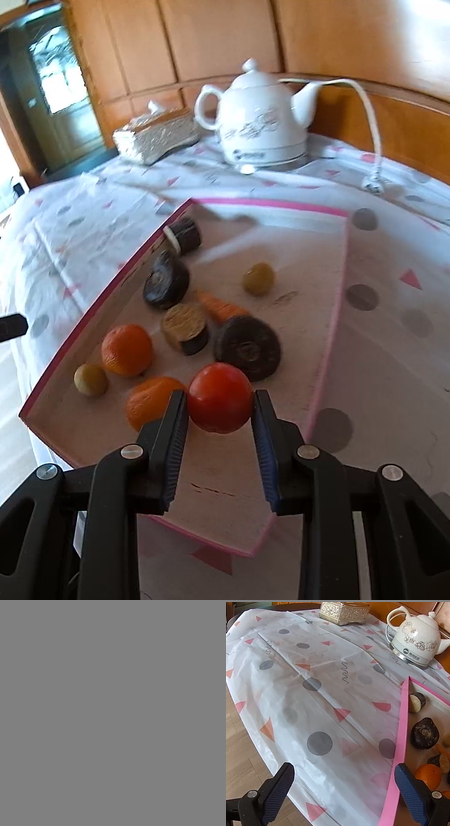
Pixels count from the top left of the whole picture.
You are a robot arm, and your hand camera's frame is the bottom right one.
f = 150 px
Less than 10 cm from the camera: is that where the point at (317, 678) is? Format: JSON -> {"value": false}
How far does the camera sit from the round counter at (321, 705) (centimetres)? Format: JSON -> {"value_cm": 20.7}
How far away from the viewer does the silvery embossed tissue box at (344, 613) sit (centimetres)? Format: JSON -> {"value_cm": 42.0}
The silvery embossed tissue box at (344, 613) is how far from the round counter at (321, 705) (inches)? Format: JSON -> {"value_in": 15.8}
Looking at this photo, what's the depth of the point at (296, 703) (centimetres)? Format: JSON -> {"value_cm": 20.0}
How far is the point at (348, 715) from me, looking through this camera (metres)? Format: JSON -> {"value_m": 0.208}
